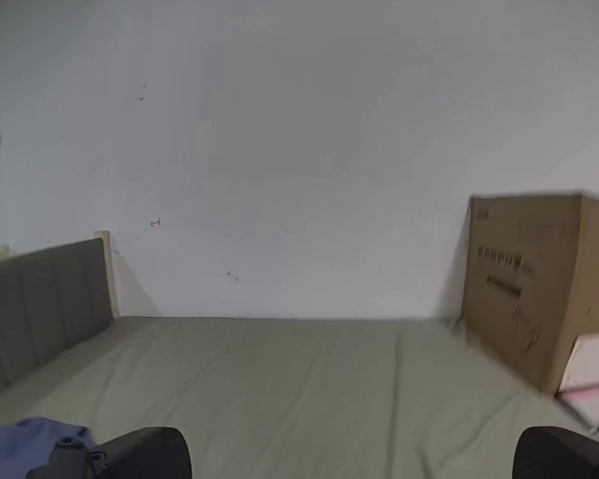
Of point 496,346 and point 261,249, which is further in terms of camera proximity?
point 261,249

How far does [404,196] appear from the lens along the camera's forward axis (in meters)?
1.061

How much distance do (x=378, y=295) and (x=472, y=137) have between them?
2.349 ft

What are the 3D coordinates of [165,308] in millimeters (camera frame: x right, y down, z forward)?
(-571, 265, 1187)

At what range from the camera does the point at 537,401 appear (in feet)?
1.524

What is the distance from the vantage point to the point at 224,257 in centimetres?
114.5

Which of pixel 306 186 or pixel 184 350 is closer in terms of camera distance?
pixel 184 350

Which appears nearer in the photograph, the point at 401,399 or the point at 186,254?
the point at 401,399

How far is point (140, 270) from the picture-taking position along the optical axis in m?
1.187

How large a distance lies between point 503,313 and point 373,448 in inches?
23.77

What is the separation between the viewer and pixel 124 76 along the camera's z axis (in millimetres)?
1139

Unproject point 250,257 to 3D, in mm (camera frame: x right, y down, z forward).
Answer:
(-183, 66, 1135)

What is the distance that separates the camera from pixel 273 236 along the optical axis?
44.10 inches

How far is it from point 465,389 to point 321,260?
67.4 cm

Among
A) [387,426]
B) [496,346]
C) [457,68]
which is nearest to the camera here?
[387,426]

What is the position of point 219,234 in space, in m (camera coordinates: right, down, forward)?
(-0.305, -0.023, 1.141)

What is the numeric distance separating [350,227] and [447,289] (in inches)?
17.92

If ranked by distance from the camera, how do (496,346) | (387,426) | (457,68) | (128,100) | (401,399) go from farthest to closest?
1. (128,100)
2. (457,68)
3. (496,346)
4. (401,399)
5. (387,426)

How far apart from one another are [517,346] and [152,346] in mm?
1101

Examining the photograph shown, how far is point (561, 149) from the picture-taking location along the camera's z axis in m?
0.913

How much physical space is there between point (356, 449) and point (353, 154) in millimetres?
934

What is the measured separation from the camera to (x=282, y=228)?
1116 mm

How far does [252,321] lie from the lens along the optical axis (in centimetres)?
108.2
